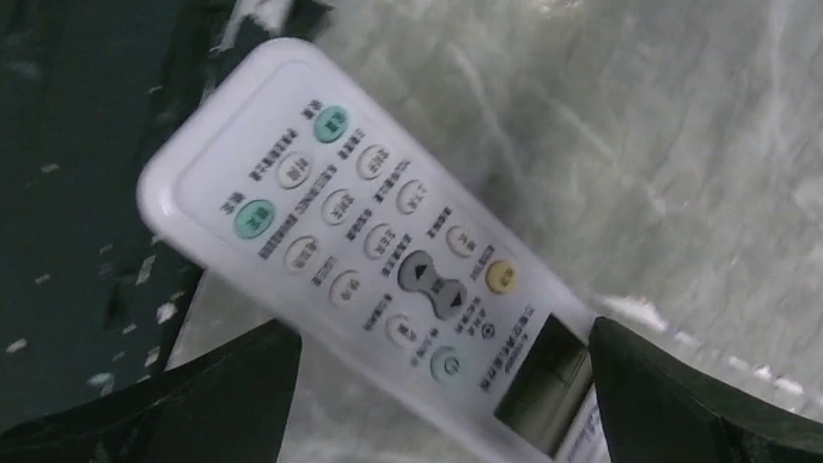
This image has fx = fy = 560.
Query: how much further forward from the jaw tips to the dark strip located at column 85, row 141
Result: 0.8 inches.
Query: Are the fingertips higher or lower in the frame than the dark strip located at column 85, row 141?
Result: Lower.
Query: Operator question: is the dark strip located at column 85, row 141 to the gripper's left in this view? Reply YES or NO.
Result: YES.
